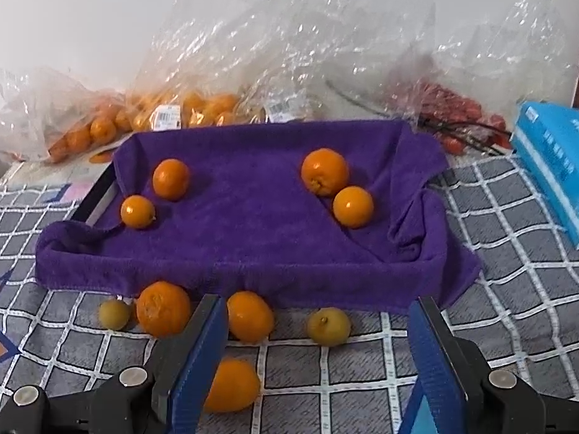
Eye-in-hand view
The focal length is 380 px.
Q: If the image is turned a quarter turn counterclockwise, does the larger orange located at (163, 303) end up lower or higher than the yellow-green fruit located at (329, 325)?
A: lower
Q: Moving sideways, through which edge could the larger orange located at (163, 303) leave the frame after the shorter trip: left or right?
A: left
